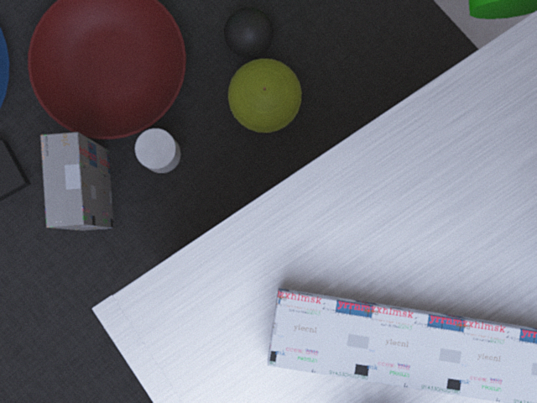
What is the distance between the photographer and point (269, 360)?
54.5 centimetres

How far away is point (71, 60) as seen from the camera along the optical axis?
101.4cm

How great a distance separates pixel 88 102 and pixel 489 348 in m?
0.617

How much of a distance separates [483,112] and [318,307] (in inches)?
6.95

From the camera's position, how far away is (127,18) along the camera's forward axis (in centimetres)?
101.3

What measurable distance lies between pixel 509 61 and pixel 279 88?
38.3cm

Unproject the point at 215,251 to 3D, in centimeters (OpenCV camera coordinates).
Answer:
(-3.6, 3.4, 58.5)

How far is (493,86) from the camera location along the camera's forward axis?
591 mm

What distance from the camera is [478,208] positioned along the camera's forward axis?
587 mm

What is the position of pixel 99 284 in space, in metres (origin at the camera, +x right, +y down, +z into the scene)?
(-0.195, 0.095, 1.005)

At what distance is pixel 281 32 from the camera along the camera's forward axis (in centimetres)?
102.0

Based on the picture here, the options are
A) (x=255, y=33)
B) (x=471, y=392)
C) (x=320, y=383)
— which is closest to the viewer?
(x=471, y=392)

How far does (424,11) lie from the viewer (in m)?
1.021

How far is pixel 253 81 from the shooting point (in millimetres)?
942

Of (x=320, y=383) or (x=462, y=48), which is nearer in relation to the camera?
(x=320, y=383)

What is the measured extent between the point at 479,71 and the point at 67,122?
1.778 ft

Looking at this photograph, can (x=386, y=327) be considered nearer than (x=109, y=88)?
Yes
